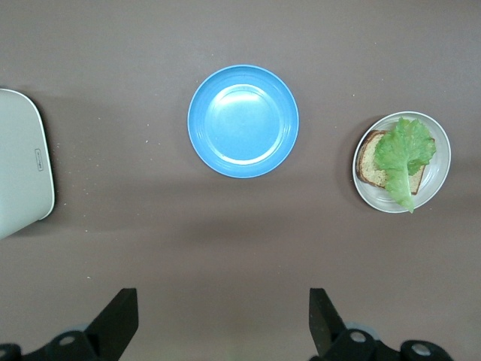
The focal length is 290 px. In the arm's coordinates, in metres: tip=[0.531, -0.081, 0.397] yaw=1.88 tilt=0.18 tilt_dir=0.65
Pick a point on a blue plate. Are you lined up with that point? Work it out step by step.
Blue plate: pixel (243, 118)
Spot straight below the gripper: (224, 164)
Offset right in the picture ≈ 0.037 m
Offset up in the picture ≈ 0.083 m
Picture right, in the arm's axes = (cos(yaw), sin(yaw)) = (cos(1.88), sin(1.88)) = (-0.304, 0.953)
Picture up, in the arm's axes = (-sin(yaw), cos(yaw)) = (-0.953, -0.304)
Move = offset right × picture right + offset up × picture up = 0.037 × (-0.304, 0.953) + 0.083 × (-0.953, -0.304) = (-0.090, 0.010) m
New position = tip + move = (0.531, -0.081) + (-0.090, 0.010) = (0.441, -0.071) m
Length of the move = √((-0.090)² + 0.010²) = 0.091 m
Lined up (within 0.02 m)? 0.091 ≥ 0.02, so no
